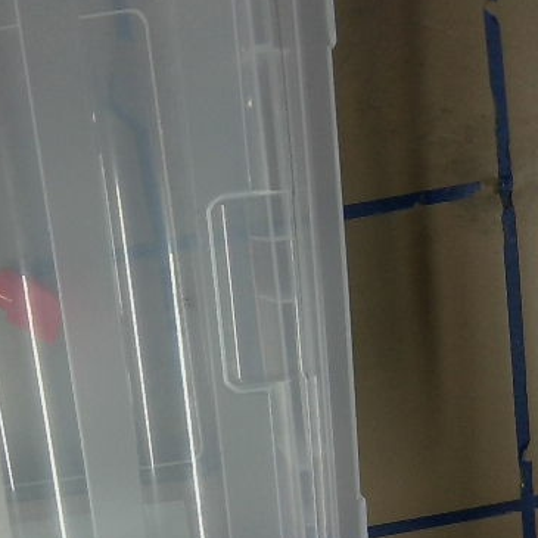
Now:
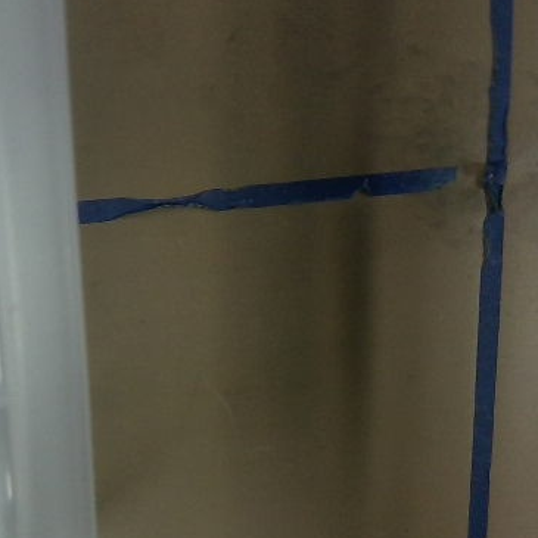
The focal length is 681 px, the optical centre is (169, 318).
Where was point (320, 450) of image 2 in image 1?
[407, 381]
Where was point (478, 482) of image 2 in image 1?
[519, 396]
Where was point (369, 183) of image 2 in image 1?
[424, 197]
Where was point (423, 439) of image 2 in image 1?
[478, 368]
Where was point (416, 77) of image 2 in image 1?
[447, 127]
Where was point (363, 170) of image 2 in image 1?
[419, 189]
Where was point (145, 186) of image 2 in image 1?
hidden
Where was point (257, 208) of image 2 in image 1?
[352, 219]
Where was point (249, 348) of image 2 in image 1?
[354, 313]
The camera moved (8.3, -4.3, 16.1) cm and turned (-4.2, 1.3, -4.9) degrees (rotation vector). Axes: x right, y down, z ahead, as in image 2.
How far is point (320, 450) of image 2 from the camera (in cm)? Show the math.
In image 1: (407, 381)
Lens distortion: small
Corrected for the turn = (407, 381) rotated by (4.2, -1.3, 4.9) degrees = (385, 350)
Disparity in y = 350 - 450 = -100 px
Pixels from centre = 350 - 318 = 32 px
Depth = (focal length * move down - pixels from centre * move ahead) / disparity = (681 * (-4.3) - 32 * 16.1) / (-100) = (-2928.3 - 515.2) / (-100) = -3443.5 / (-100) = 34.4 cm
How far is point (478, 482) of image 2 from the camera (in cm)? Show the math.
In image 1: (519, 396)
Lens distortion: small
Corrected for the turn = (519, 396) rotated by (4.2, -1.3, 4.9) degrees = (492, 374)
Disparity in y = 374 - 482 = -108 px
Pixels from centre = 374 - 318 = 56 px
Depth = (focal length * move down - pixels from centre * move ahead) / disparity = (681 * (-4.3) - 56 * 16.1) / (-108) = (-2928.3 - 901.6) / (-108) = -3829.9 / (-108) = 35.5 cm
